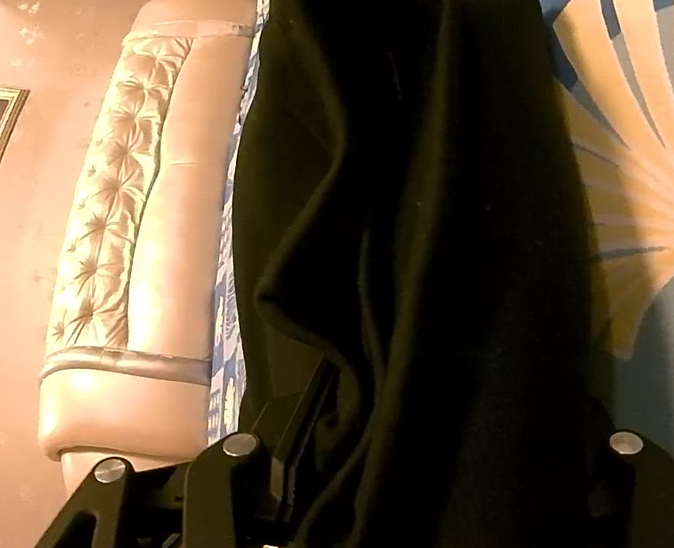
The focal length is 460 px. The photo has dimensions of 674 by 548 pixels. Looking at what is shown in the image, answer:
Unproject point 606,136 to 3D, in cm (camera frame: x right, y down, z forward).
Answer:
(6.9, -3.6, 9.9)

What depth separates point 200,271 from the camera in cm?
130.2

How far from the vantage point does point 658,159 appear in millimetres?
82

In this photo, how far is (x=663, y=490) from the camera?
0.06 meters

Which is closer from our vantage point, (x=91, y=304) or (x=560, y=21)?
(x=560, y=21)

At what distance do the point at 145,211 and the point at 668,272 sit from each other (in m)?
1.46

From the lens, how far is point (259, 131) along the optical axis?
14.1 cm

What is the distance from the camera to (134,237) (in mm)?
1328

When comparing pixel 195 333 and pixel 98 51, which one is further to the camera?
pixel 98 51

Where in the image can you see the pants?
[418,209]

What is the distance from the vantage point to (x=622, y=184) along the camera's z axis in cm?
9.3

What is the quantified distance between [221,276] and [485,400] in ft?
3.82

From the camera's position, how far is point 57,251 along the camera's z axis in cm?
151.6

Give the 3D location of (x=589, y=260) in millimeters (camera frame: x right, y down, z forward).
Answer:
(61, -3, 98)

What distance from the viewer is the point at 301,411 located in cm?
9.7

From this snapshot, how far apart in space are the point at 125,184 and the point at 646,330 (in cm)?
155.7

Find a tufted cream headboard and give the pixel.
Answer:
[125, 209]

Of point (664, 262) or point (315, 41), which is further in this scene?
point (315, 41)

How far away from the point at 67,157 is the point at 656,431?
201.8 cm
